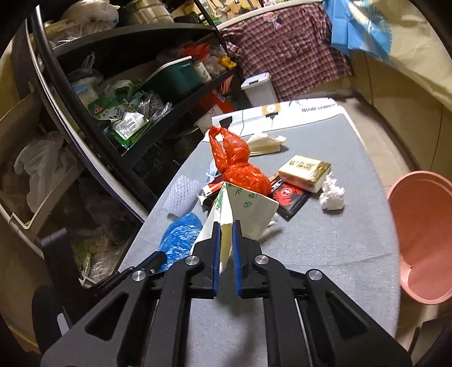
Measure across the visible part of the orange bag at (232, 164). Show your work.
Real span ≈ 5.4 cm
Opposite edges: (220, 172), (249, 154)
Apparent span = sqrt((249 - 220)^2 + (172 - 154)^2) = 34 px
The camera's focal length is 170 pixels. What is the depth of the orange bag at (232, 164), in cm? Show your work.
Distance = focal length * real span / apparent span = 170 * 5.4 / 34 = 27.0 cm
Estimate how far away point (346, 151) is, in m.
0.255
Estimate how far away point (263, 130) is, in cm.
45.4
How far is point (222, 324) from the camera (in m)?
0.159
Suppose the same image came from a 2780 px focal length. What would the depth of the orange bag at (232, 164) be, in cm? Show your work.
Distance = focal length * real span / apparent span = 2780 * 5.4 / 34 = 441.5 cm
